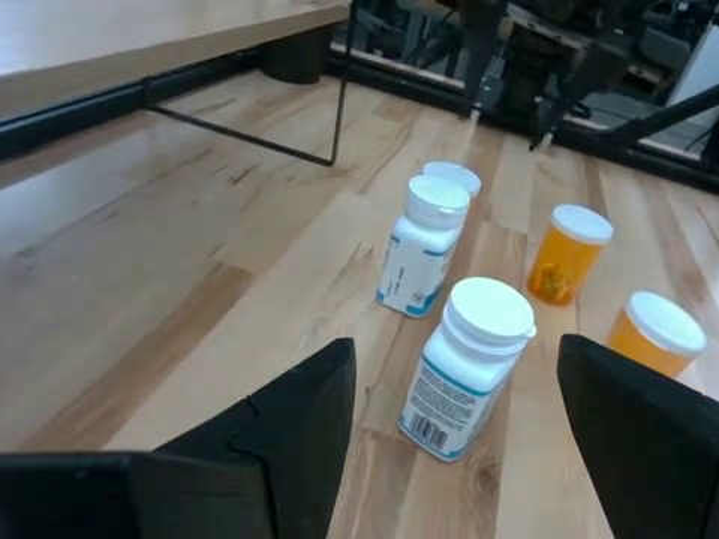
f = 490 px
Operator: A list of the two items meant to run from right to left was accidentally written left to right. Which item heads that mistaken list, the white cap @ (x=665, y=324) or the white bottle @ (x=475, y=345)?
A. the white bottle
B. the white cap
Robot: A
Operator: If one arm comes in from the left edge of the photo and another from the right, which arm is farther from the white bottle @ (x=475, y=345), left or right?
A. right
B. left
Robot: B
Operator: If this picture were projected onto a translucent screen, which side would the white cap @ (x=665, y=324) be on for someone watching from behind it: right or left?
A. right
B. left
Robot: B
